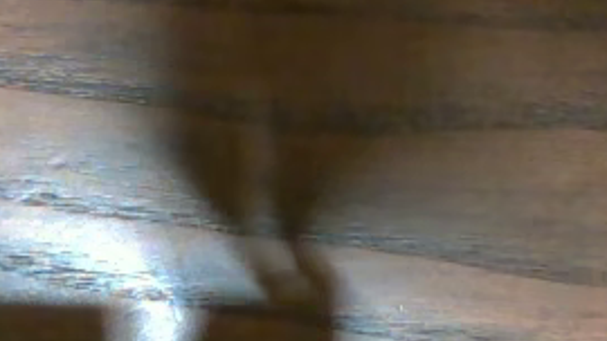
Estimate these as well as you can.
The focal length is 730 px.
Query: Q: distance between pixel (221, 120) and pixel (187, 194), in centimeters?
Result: about 1.3 cm
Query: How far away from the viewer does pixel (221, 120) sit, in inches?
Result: about 4.4 in
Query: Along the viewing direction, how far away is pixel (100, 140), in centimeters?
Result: about 11.0 cm
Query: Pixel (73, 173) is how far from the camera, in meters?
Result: about 0.112 m
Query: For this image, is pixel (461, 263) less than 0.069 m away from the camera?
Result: no
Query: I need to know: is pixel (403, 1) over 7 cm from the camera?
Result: yes
